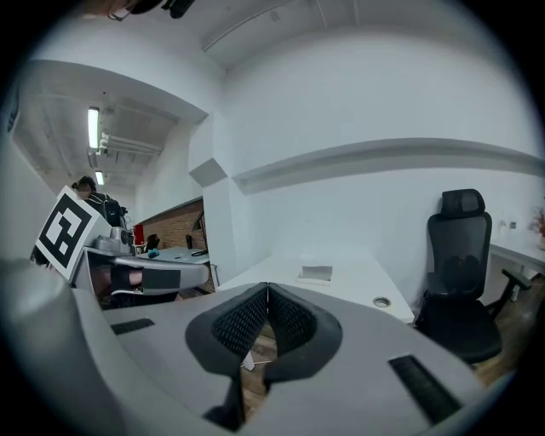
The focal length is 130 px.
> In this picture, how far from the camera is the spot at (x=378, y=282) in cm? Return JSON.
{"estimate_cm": 43.5}
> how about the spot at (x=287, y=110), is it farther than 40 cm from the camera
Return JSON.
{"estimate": true}
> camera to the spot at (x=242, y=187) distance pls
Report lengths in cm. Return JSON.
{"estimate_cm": 114.4}
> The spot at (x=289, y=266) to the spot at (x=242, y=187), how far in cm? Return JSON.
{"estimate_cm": 78.3}
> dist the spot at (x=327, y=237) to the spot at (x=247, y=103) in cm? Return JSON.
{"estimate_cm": 133.4}
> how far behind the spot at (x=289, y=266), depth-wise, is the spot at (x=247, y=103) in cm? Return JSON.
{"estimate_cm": 13.4}
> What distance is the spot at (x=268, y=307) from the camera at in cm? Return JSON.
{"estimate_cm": 9.9}
